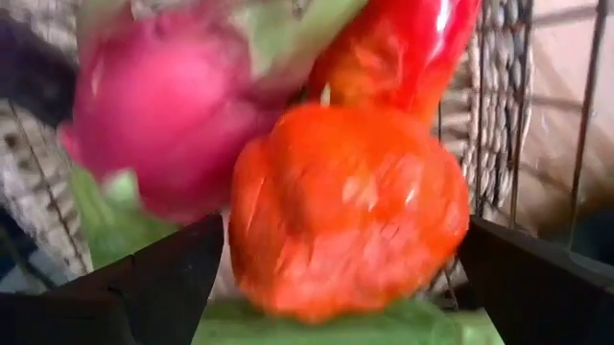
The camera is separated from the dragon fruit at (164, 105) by 10.9 centimeters.
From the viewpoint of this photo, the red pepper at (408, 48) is 10.3 centimeters away.
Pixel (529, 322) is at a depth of 7.4 centimeters.
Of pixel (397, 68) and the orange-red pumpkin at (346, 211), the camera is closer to the orange-red pumpkin at (346, 211).
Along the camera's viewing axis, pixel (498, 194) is 19.0 centimeters out.
